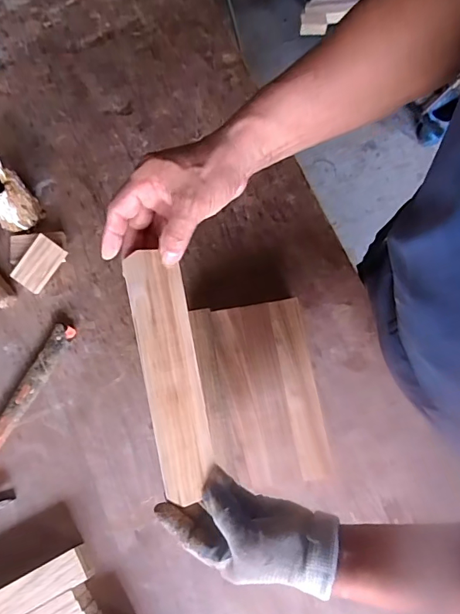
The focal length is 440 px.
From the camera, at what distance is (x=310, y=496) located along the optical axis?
58.8 centimetres

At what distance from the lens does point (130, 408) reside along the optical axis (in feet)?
2.079

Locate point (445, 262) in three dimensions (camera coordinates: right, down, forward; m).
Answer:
(0.158, -0.029, 0.323)

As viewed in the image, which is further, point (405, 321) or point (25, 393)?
point (25, 393)

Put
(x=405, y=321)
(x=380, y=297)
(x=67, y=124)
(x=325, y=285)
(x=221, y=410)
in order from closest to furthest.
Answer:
(x=405, y=321)
(x=380, y=297)
(x=221, y=410)
(x=325, y=285)
(x=67, y=124)

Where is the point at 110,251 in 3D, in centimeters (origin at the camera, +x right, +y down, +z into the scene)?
(-11.8, -4.9, 44.8)

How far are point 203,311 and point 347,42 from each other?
35.5cm

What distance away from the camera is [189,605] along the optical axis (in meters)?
0.541

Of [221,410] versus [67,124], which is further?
[67,124]

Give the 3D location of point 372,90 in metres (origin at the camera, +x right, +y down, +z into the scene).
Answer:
(0.129, -0.188, 0.419)

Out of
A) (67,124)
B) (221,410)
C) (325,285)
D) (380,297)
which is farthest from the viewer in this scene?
(67,124)

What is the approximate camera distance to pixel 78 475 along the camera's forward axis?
1.961 ft

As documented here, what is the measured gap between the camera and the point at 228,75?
80.4 cm

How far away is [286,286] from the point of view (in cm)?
68.7

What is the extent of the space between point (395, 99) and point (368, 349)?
33.7 cm

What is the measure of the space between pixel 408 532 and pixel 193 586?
32.8cm

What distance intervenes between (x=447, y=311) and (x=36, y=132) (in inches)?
28.31

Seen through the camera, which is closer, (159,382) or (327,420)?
(159,382)

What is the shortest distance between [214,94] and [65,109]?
9.91 inches

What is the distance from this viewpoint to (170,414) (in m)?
0.423

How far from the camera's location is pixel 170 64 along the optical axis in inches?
32.24

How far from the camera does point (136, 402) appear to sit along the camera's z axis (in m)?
0.636

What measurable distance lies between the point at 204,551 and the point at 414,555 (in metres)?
0.197
